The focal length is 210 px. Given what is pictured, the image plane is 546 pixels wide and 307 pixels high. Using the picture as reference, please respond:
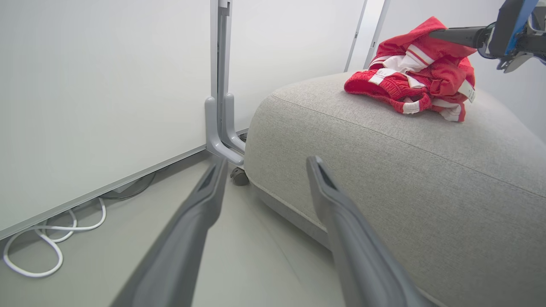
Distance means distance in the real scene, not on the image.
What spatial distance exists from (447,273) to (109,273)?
0.597m

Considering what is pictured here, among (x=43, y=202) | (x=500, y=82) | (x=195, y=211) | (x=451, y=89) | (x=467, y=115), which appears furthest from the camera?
(x=500, y=82)

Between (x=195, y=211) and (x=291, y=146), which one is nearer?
(x=195, y=211)

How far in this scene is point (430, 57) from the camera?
327 mm

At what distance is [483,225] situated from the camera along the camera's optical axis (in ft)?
0.814

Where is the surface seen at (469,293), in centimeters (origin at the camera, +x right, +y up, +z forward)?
(27.8, -20.9, 27.5)

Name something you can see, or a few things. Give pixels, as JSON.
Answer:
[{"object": "white cable", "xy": [51, 238]}]

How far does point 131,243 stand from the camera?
46.2 centimetres

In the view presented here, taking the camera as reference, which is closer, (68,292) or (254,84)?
(68,292)

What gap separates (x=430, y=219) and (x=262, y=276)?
33.7 cm

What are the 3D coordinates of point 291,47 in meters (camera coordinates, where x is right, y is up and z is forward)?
(0.079, 0.417, 0.872)

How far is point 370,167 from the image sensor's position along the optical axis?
0.320 meters

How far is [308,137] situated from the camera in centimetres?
37.7

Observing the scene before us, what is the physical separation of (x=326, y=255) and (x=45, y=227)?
0.651m

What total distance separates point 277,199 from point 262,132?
157mm

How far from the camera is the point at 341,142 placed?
0.346 meters

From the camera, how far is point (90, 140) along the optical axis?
0.430 meters

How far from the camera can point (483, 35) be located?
0.256 metres
